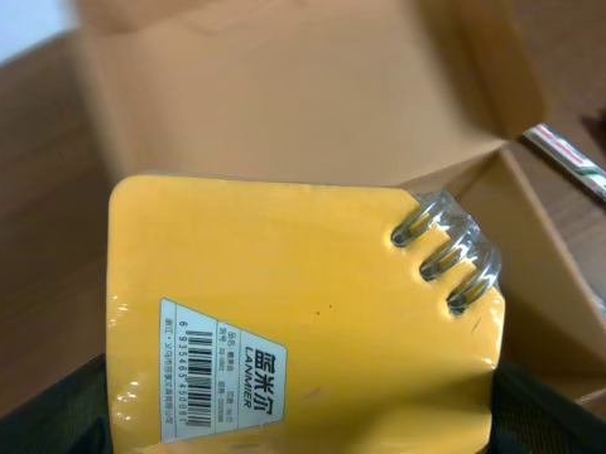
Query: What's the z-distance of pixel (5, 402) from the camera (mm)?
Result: 301
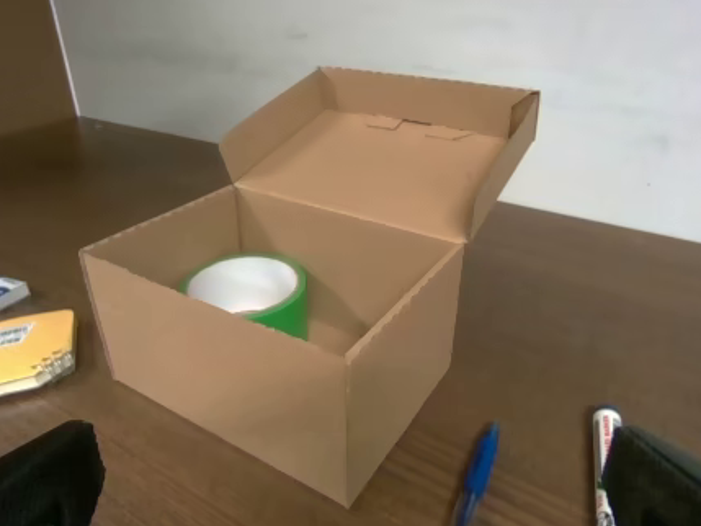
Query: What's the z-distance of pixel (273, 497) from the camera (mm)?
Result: 287
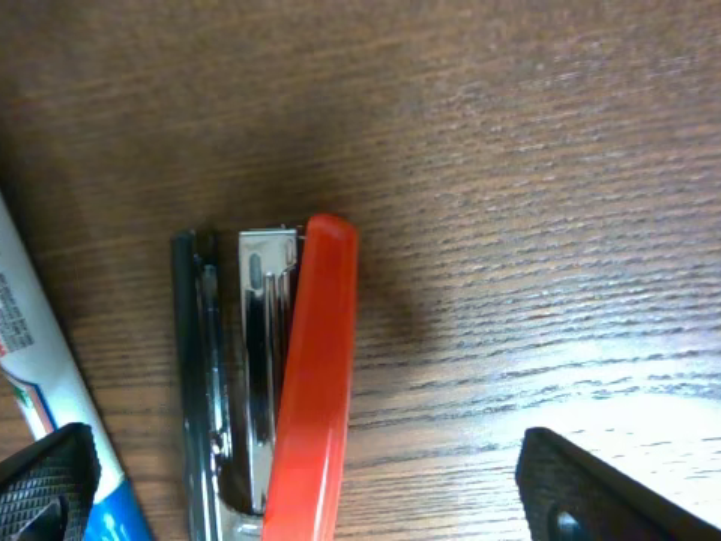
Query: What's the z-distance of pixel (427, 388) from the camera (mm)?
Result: 125
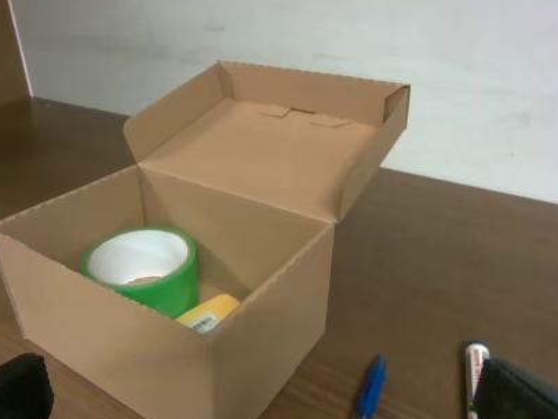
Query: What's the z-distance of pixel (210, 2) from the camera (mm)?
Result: 668
